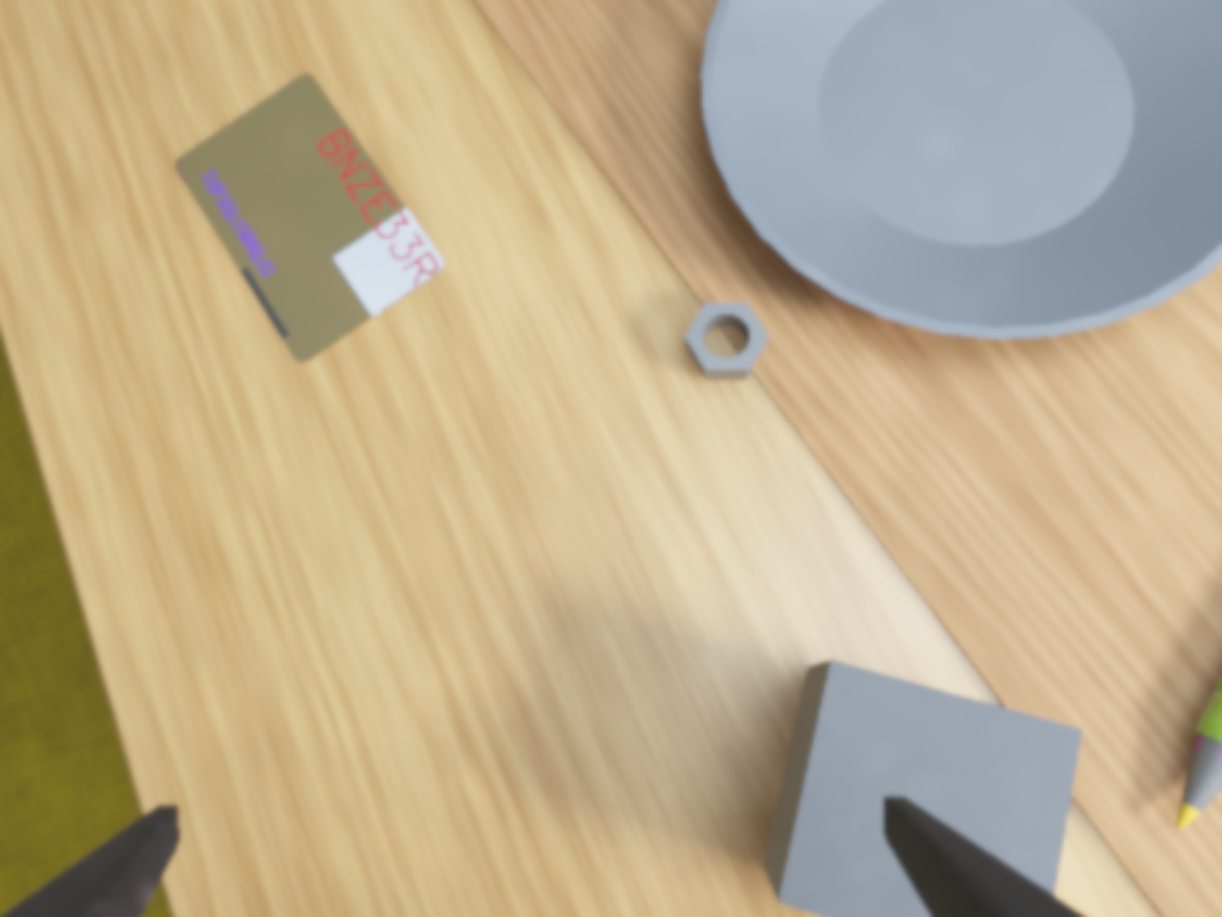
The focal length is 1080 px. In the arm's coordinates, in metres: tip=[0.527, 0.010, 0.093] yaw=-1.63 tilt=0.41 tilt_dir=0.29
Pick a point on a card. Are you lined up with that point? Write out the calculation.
Card: pixel (306, 218)
Spot straight below the gripper: (617, 754)
Gap right in the picture ≈ -0.091 m
Gap up in the picture ≈ 0.160 m
Picture right, in the arm's axes = (cos(yaw), sin(yaw)) = (cos(-1.63), sin(-1.63)) = (-0.059, -0.998)
Picture up, in the arm's axes = (-sin(yaw), cos(yaw)) = (0.998, -0.059)
Move = gap right * picture right + gap up * picture up = -0.091 * (-0.059, -0.998) + 0.160 * (0.998, -0.059) = (0.165, 0.081) m
Goal = tip + move = (0.527, 0.010) + (0.165, 0.081) = (0.692, 0.091) m
Distance to move = sqrt(0.165^2 + 0.081^2) = 0.184 m
Lined up (within 0.02 m)? 0.184 >= 0.02, so no
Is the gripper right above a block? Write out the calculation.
Block: pixel (928, 762)
Spot straight below the gripper: (617, 754)
Gap right in the picture ≈ 0.068 m
Gap up in the picture ≈ 0.000 m
Picture right, in the arm's axes = (cos(yaw), sin(yaw)) = (cos(-1.63), sin(-1.63)) = (-0.059, -0.998)
Picture up, in the arm's axes = (-sin(yaw), cos(yaw)) = (0.998, -0.059)
Move = gap right * picture right + gap up * picture up = 0.068 * (-0.059, -0.998) + 0.000 * (0.998, -0.059) = (-0.004, -0.068) m
Goal = tip + move = (0.527, 0.010) + (-0.004, -0.068) = (0.523, -0.058) m
Distance to move = sqrt((-0.004)^2 + (-0.068)^2) = 0.068 m
Lined up (within 0.02 m)? 0.068 >= 0.02, so no
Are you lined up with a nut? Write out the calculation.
Nut: pixel (731, 318)
Spot straight below the gripper: (617, 754)
Gap right in the picture ≈ 0.037 m
Gap up in the picture ≈ 0.114 m
Picture right, in the arm's axes = (cos(yaw), sin(yaw)) = (cos(-1.63), sin(-1.63)) = (-0.059, -0.998)
Picture up, in the arm's axes = (-sin(yaw), cos(yaw)) = (0.998, -0.059)
Move = gap right * picture right + gap up * picture up = 0.037 * (-0.059, -0.998) + 0.114 * (0.998, -0.059) = (0.112, -0.044) m
Goal = tip + move = (0.527, 0.010) + (0.112, -0.044) = (0.639, -0.034) m
Distance to move = sqrt(0.112^2 + (-0.044)^2) = 0.120 m
Lined up (within 0.02 m)? 0.120 >= 0.02, so no
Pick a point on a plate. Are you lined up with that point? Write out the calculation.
Plate: pixel (1003, 87)
Spot straight below the gripper: (617, 754)
Gap right in the picture ≈ 0.117 m
Gap up in the picture ≈ 0.179 m
Picture right, in the arm's axes = (cos(yaw), sin(yaw)) = (cos(-1.63), sin(-1.63)) = (-0.059, -0.998)
Picture up, in the arm's axes = (-sin(yaw), cos(yaw)) = (0.998, -0.059)
Move = gap right * picture right + gap up * picture up = 0.117 * (-0.059, -0.998) + 0.179 * (0.998, -0.059) = (0.172, -0.127) m
Goal = tip + move = (0.527, 0.010) + (0.172, -0.127) = (0.699, -0.117) m
Distance to move = sqrt(0.172^2 + (-0.127)^2) = 0.214 m
Lined up (within 0.02 m)? 0.214 >= 0.02, so no
